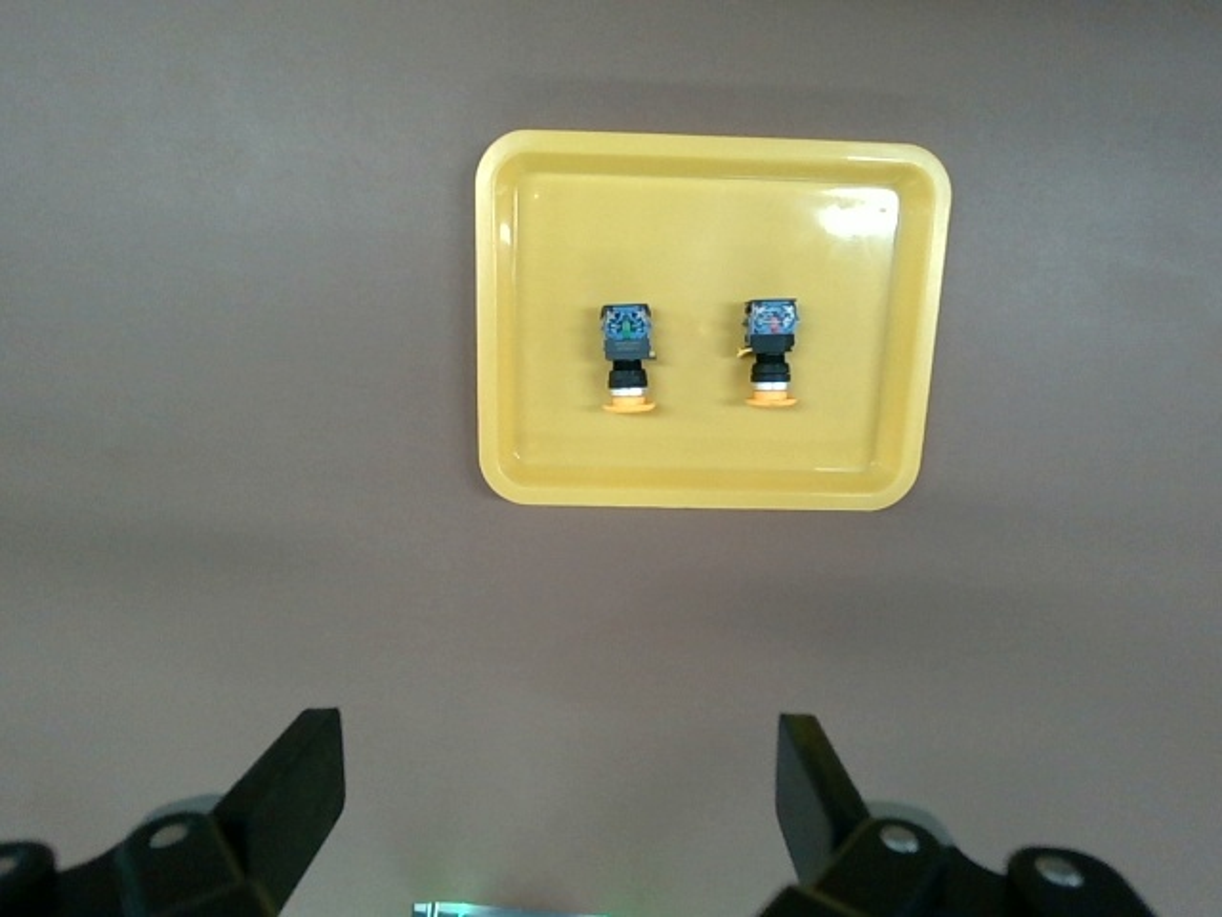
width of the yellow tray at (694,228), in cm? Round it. 33 centimeters.
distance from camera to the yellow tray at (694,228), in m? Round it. 0.54 meters.
